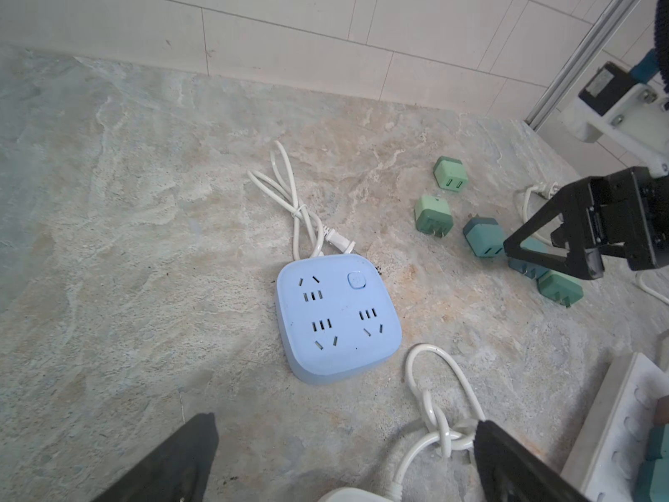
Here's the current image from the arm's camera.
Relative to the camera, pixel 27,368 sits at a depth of 18.9 cm.
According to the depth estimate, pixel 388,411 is 22.1 cm from the camera.
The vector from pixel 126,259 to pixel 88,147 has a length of 15.6 cm.
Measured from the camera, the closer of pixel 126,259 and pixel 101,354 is pixel 101,354.
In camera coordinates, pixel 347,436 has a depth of 20.4 cm.
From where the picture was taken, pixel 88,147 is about 32.0 cm away.
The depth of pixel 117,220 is 27.3 cm.
